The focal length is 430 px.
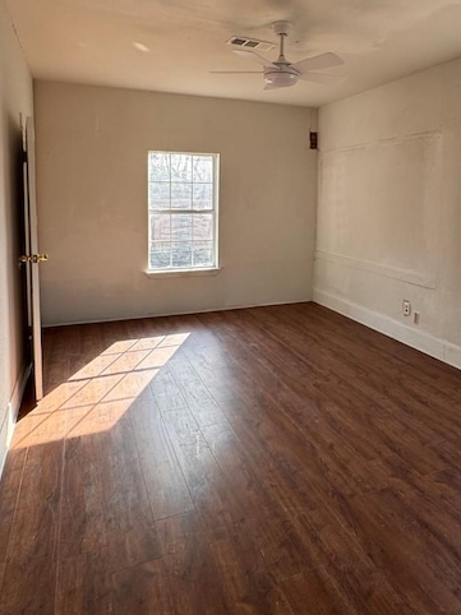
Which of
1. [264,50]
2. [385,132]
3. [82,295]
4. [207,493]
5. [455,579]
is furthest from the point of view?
[82,295]

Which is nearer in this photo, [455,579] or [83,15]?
[455,579]

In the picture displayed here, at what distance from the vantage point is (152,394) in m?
3.39

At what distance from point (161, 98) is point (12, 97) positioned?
2.18 meters

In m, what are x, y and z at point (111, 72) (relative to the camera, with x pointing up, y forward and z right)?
(2.29, 3.94, -1.14)

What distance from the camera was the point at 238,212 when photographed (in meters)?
5.33

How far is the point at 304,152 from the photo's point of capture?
5.36m

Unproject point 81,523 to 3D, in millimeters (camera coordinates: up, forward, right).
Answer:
(-913, 2194, -640)

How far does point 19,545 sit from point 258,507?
101 centimetres

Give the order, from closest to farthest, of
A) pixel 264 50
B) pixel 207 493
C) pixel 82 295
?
pixel 207 493 < pixel 264 50 < pixel 82 295

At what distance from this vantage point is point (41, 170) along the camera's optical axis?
15.1ft

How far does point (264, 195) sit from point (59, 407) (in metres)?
3.38

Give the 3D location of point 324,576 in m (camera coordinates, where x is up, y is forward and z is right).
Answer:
(-1.00, 1.86, 0.38)

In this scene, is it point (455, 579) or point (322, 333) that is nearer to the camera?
point (455, 579)

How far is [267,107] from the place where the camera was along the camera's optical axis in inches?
199

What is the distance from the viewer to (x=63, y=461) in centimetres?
266

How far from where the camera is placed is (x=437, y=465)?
8.10 ft

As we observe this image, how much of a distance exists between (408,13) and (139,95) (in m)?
3.18

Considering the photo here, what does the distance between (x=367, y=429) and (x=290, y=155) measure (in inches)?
145

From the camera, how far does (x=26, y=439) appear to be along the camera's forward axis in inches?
114

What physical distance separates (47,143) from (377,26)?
11.5ft

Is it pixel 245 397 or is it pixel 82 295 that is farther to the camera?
pixel 82 295

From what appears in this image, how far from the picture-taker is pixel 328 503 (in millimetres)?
2230
